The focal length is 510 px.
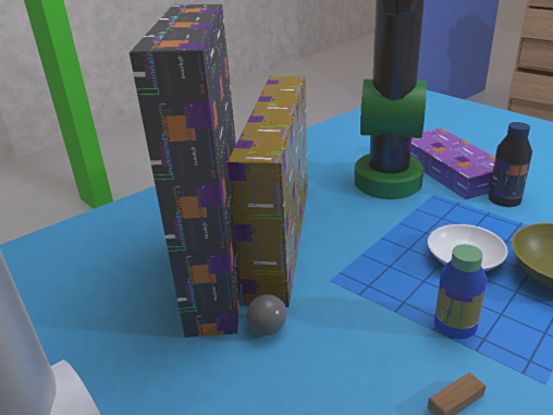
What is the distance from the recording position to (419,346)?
524 mm

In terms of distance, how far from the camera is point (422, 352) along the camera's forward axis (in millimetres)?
517

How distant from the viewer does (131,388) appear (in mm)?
507

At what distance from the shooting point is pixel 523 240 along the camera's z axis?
0.631 meters

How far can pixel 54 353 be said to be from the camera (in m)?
0.555

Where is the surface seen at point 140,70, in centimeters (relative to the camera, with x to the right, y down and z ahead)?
(-10.5, -10.7, 41.5)

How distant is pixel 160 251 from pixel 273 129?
248 mm

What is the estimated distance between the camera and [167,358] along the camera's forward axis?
1.760ft

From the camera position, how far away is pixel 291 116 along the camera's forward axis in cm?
60.5

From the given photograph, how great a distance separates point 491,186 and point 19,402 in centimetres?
67.4

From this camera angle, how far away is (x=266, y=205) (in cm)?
52.3

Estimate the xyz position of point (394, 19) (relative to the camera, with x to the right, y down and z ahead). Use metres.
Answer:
(0.157, -0.250, 0.667)

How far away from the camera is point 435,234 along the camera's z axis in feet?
2.182

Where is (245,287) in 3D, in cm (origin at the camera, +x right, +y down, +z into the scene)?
(-3.3, 8.9, 58.2)
